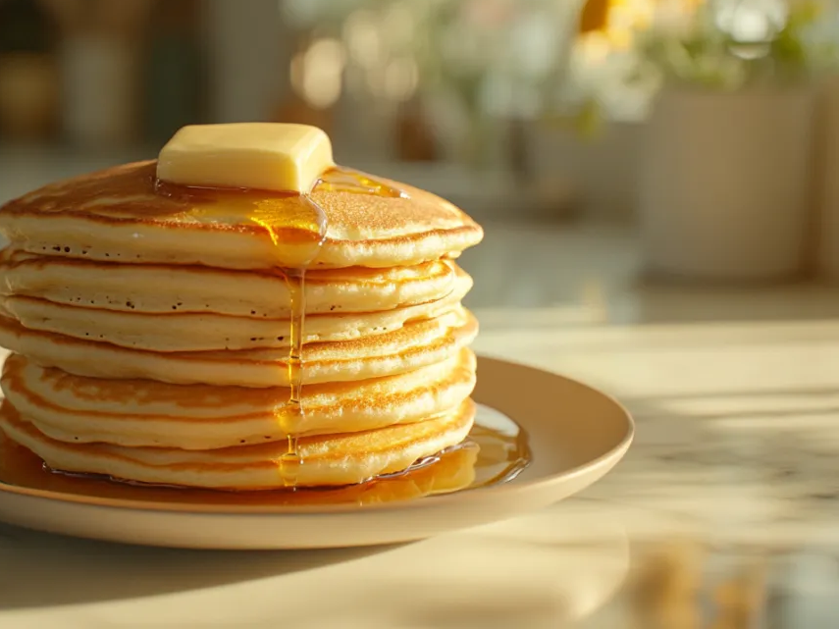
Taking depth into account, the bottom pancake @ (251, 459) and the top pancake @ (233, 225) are 2.6 inches apart.
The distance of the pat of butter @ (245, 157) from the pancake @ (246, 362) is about 2.4 inches.
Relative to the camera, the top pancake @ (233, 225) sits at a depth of 22.9 inches.
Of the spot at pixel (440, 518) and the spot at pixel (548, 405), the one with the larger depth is the spot at pixel (548, 405).
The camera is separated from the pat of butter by 23.6 inches.
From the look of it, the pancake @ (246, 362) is 22.9 inches from the camera.
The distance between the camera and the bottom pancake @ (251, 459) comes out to 23.0 inches.
